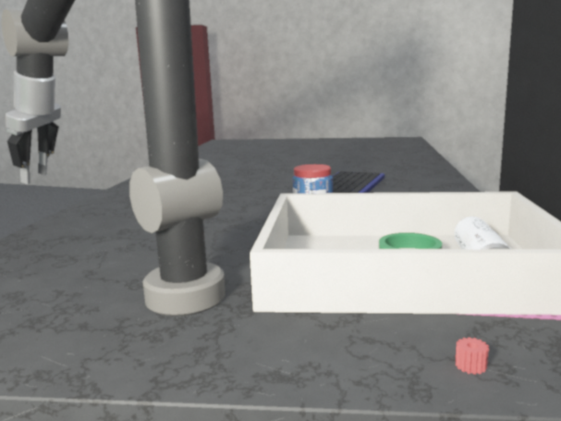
The z-distance from the camera to the gear at (471, 355) is 18 in.
The image puts the spot at pixel (338, 377) at a depth of 19 in.
The z-distance from the camera to the spot at pixel (329, 299) is 24 in.
